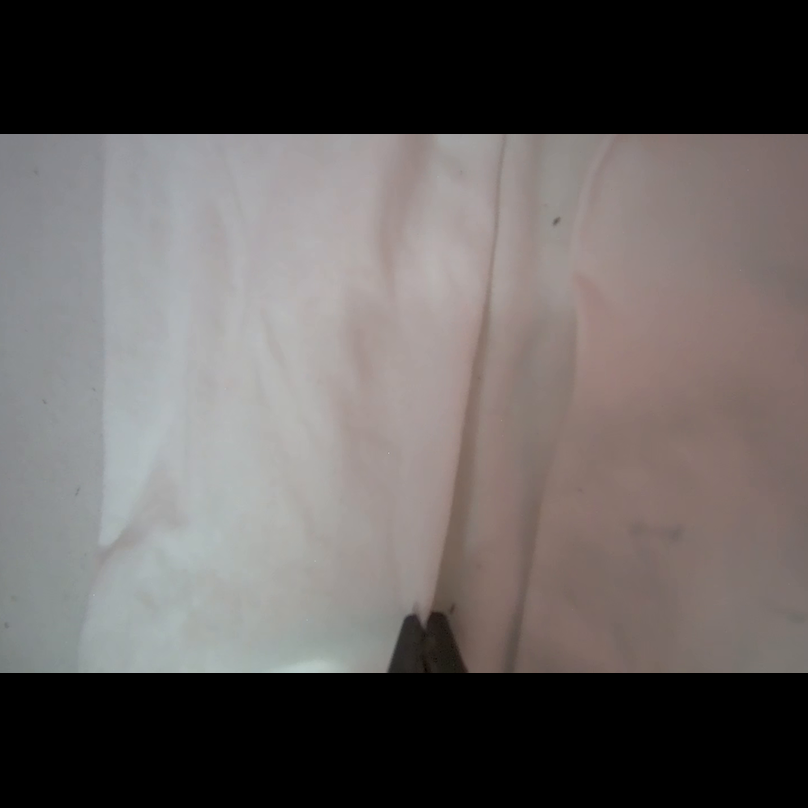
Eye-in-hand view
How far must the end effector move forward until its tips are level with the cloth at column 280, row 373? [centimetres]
3.1 cm
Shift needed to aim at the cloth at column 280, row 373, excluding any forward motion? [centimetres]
left 3.5 cm, up 5.3 cm
